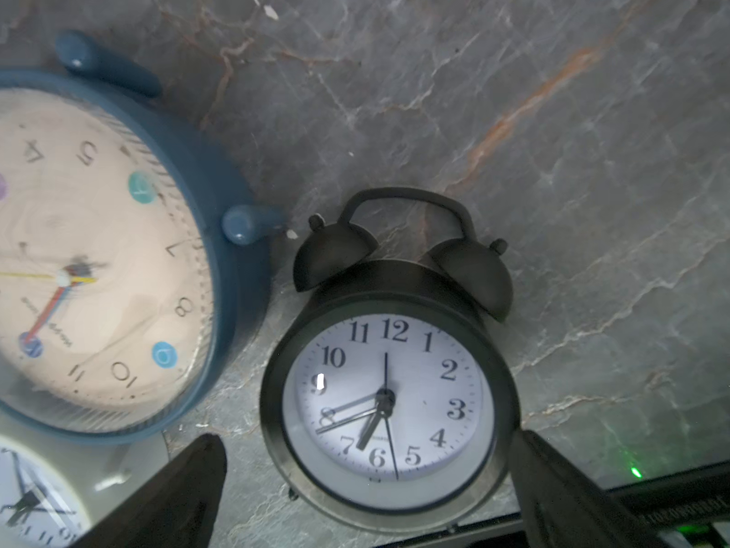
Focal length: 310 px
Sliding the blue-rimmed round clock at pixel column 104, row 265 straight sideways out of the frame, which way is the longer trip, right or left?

Right

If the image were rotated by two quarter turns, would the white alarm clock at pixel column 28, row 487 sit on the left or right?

Right

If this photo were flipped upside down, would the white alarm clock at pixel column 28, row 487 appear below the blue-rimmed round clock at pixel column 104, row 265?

No

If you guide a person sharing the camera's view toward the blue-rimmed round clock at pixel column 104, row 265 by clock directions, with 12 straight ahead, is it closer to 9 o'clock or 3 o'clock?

9 o'clock

